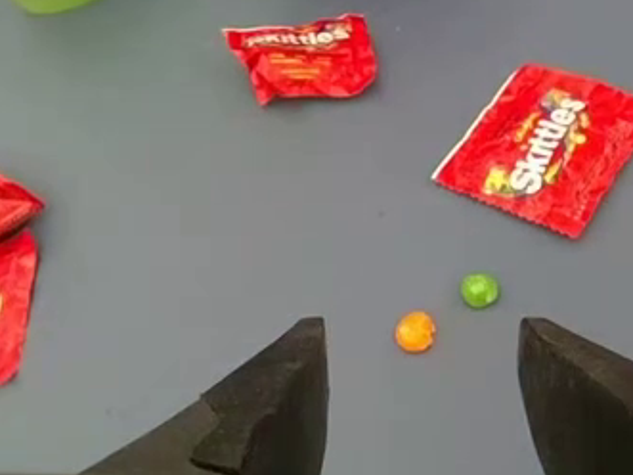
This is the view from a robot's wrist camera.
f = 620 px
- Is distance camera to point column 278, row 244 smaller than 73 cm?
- Yes.
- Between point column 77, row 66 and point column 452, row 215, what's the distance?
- 28.5 cm.
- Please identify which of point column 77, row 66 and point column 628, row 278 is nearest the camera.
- Point column 628, row 278.
